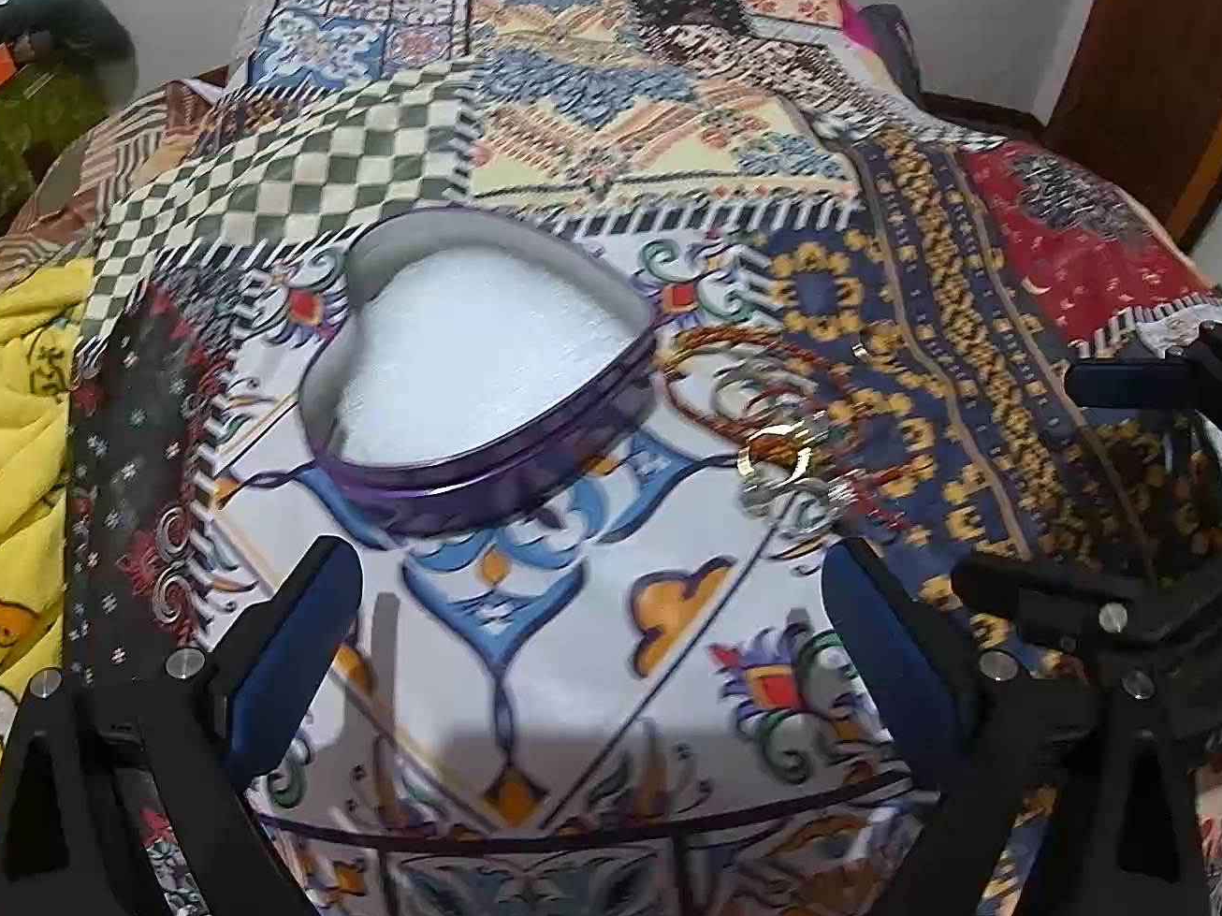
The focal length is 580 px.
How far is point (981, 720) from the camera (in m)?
0.055
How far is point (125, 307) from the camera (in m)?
0.201
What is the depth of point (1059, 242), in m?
0.223
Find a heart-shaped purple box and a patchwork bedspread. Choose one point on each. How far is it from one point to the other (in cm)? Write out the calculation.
Heart-shaped purple box: pixel (518, 471), depth ≈ 14.5 cm
Patchwork bedspread: pixel (596, 748), depth ≈ 10.8 cm
Gap in the image plane ≈ 6.1 cm
Depth gap = 14.5 − 10.8 = 3.7 cm
Total distance = √(gap in the image plane² + depth gap²) = √(6.1² + 3.7²) = 7.1 cm
